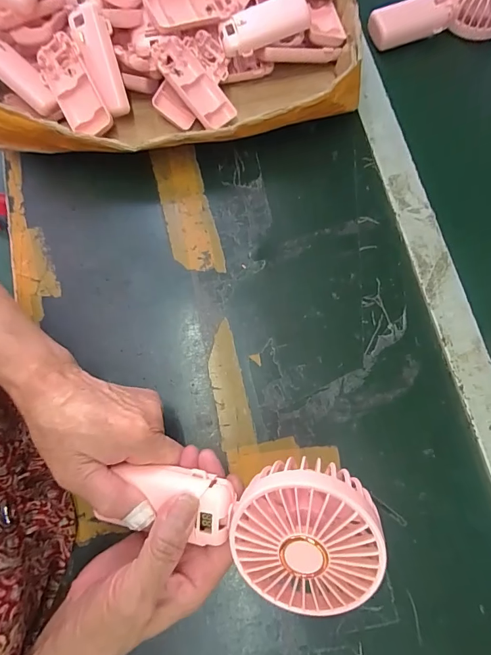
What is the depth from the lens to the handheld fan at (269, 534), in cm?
24.3
